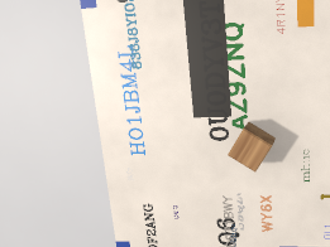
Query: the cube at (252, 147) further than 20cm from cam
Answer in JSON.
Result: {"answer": true}
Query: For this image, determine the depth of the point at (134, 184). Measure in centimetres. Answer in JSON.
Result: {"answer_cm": 44.4}
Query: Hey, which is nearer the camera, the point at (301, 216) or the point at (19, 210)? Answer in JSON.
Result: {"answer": "point at (301, 216)"}
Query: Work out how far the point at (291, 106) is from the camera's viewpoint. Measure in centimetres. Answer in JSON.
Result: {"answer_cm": 38.1}
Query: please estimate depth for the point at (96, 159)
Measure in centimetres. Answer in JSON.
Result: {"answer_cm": 45.0}
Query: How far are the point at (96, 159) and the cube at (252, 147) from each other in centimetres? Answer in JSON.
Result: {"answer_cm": 15.1}
